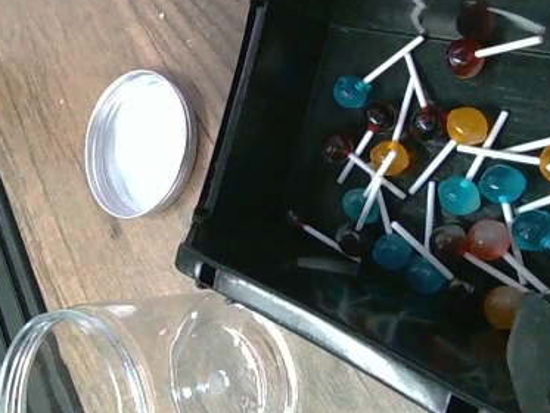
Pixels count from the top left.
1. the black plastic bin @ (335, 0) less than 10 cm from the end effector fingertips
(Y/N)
N
